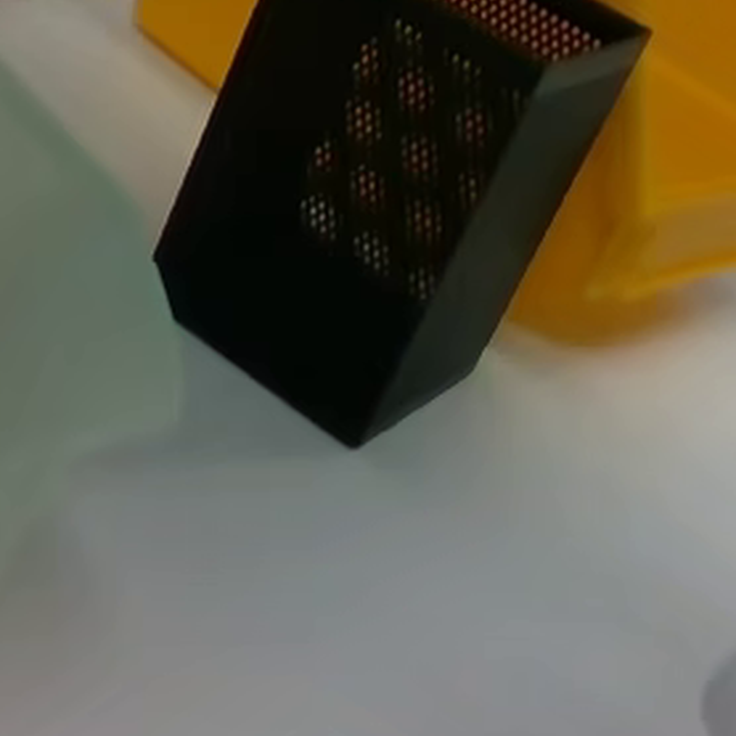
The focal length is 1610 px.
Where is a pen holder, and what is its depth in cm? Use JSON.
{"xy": [422, 88], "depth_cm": 36.3}
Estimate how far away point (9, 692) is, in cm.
28.3
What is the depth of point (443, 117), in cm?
36.1
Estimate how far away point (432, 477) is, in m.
0.392
